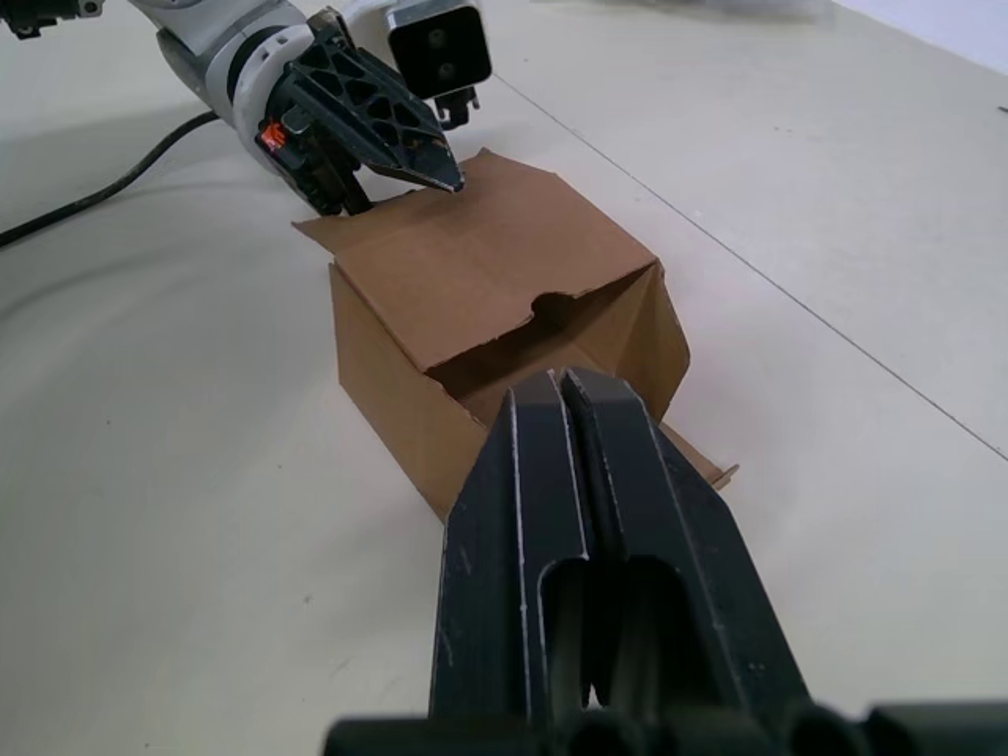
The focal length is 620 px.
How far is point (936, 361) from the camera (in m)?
0.32
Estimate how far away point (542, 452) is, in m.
0.07
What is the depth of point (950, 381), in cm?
31.2
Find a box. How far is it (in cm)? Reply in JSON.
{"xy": [466, 292], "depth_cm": 21.7}
